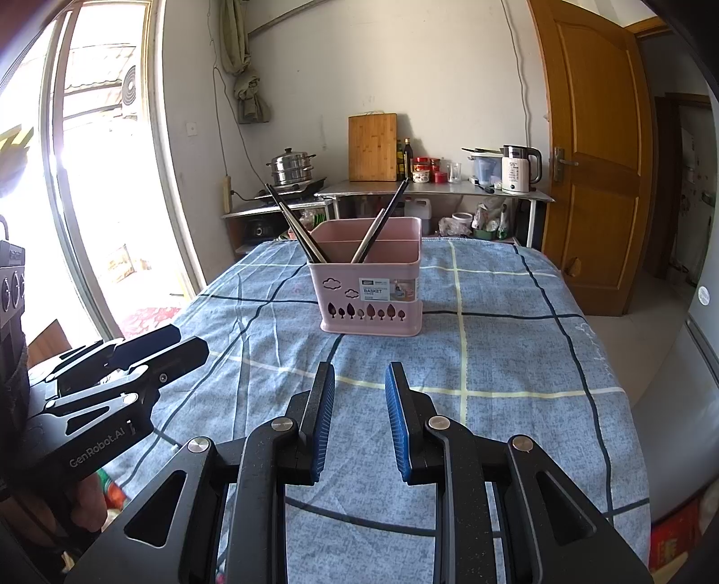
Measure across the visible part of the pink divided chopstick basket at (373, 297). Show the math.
Actual span ≈ 13.9 cm
Opposite edges: (312, 277), (418, 276)
Span in pixels = √((418 − 312)² + (277 − 276)²) = 106 px
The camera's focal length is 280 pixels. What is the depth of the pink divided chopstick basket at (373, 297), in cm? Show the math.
Distance from the camera = focal length × actual span ÷ span in pixels = 280 × 13.9 ÷ 106 = 36.7 cm
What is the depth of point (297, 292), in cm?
51.2
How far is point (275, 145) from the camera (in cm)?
167.9
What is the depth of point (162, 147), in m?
1.04
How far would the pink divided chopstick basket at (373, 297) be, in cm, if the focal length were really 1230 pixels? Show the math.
Distance from the camera = focal length × actual span ÷ span in pixels = 1230 × 13.9 ÷ 106 = 161.3 cm
